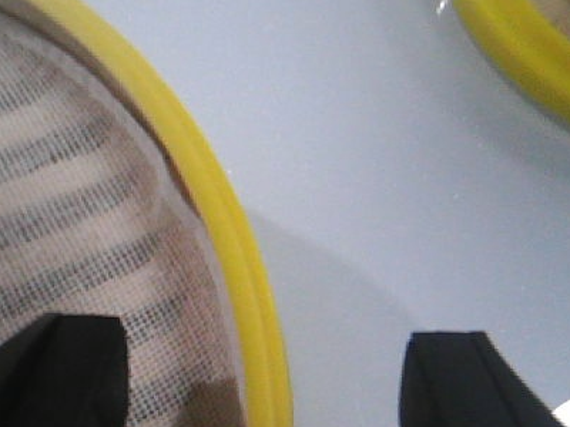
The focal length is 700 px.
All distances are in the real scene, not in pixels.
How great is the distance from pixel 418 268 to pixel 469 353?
0.462 feet

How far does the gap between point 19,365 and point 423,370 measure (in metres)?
0.057

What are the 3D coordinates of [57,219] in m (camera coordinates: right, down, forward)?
(-0.062, 0.002, 0.190)

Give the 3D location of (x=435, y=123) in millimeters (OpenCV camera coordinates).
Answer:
(55, -33, 256)

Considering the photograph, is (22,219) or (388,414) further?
(388,414)

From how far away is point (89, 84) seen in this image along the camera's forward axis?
0.632ft

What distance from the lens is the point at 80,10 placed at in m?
0.177

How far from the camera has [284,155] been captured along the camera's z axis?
0.254 metres

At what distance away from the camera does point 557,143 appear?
0.254 meters

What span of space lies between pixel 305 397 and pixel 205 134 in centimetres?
10.0

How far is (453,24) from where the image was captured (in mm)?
264

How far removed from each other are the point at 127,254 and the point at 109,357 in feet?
0.298

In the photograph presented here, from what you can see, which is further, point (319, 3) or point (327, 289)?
point (319, 3)

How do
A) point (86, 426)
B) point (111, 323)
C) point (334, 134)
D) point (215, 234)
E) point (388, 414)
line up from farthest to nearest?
point (334, 134), point (388, 414), point (215, 234), point (111, 323), point (86, 426)

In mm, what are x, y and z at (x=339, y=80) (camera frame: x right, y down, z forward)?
(20, -50, 260)

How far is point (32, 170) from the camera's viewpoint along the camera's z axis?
19.1 centimetres

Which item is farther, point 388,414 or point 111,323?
point 388,414

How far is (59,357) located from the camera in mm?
101

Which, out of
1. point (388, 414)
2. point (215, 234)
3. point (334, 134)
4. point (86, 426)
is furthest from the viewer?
point (334, 134)

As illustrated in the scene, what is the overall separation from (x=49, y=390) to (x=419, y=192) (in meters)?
0.178

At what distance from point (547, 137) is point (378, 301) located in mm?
86

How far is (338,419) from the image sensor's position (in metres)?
0.233

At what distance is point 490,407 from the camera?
9.2 cm
